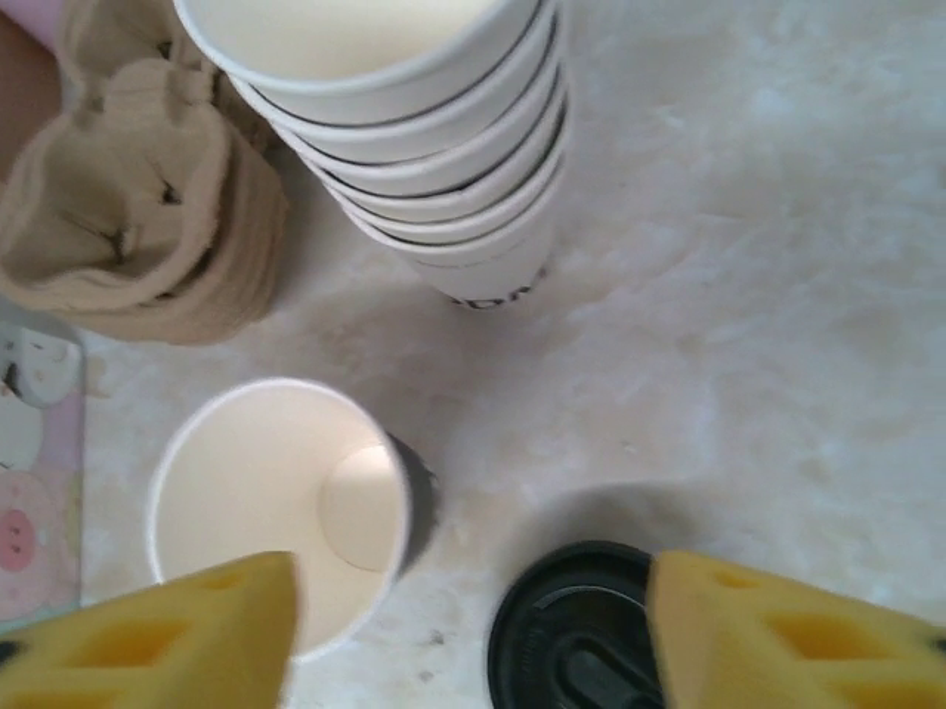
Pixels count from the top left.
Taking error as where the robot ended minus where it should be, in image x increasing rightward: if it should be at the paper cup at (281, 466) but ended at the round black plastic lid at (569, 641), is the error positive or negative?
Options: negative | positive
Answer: positive
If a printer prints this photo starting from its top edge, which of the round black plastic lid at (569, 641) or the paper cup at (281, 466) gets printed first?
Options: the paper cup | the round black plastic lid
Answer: the paper cup
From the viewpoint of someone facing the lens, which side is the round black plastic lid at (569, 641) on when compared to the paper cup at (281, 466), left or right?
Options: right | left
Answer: left
